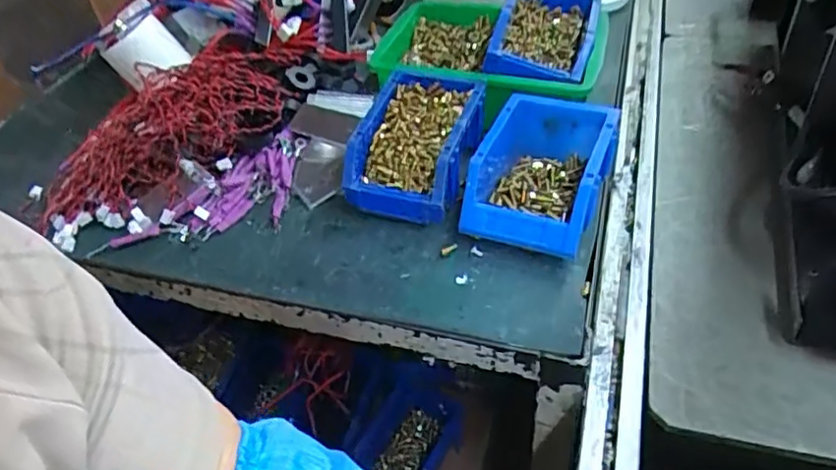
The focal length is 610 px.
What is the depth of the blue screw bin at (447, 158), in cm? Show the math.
Endpoints: (430, 75), (400, 220)
True size ≈ 15.3 cm
Apparent size = √((430 − 400)² + (220 − 75)²) = 148 px
Depth = focal length × true size / apparent size = 610 × 15.3 / 148 = 63.1 cm
